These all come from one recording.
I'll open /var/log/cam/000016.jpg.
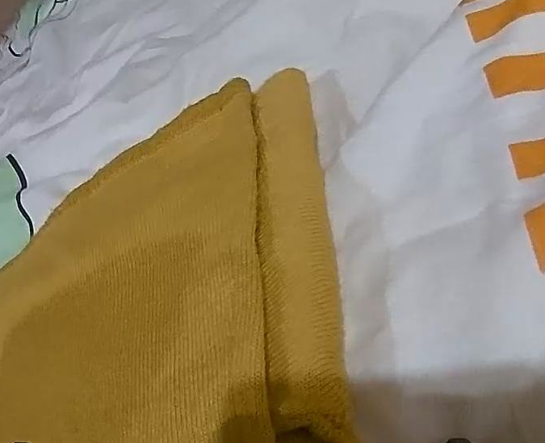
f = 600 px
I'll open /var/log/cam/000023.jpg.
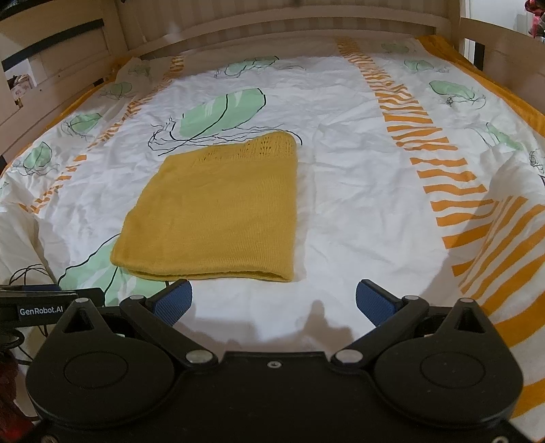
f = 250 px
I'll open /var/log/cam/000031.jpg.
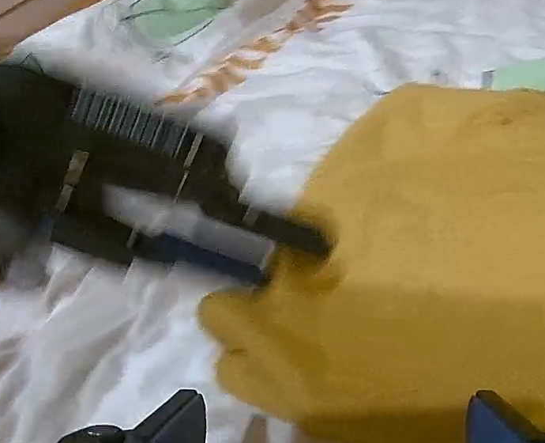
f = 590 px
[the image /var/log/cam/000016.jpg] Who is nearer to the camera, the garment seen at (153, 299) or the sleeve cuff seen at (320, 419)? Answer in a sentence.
Measured from the camera, the closer of the garment seen at (153, 299) and the sleeve cuff seen at (320, 419) is the sleeve cuff.
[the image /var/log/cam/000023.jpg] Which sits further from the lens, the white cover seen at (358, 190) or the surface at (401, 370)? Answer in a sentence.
Looking at the surface at (401, 370) and the white cover seen at (358, 190), the one further back is the white cover seen at (358, 190).
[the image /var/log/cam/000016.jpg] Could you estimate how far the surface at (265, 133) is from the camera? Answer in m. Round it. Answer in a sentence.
The distance from the camera to the surface at (265, 133) is 0.21m.
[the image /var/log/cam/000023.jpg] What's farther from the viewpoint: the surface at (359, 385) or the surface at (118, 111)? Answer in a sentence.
Checking the surface at (359, 385) against the surface at (118, 111), the farther from the camera turns out to be the surface at (118, 111).
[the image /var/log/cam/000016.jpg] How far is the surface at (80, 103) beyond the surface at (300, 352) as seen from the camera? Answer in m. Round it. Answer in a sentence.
The extra depth of the surface at (80, 103) over the surface at (300, 352) is 0.22m.
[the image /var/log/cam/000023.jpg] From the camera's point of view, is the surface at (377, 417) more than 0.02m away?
Yep.
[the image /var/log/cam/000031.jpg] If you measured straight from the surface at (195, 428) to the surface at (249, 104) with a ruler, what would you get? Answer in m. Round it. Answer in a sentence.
The straight-line distance between the surface at (195, 428) and the surface at (249, 104) is 0.37m.
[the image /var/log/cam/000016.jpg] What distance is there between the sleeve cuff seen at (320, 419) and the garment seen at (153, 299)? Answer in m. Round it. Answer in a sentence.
The Euclidean distance from the sleeve cuff seen at (320, 419) to the garment seen at (153, 299) measures 0.08m.
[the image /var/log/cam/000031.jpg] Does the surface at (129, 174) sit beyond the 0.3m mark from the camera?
Nope.
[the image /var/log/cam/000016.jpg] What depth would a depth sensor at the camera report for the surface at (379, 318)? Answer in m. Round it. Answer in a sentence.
The z-distance from the camera to the surface at (379, 318) is 0.15m.
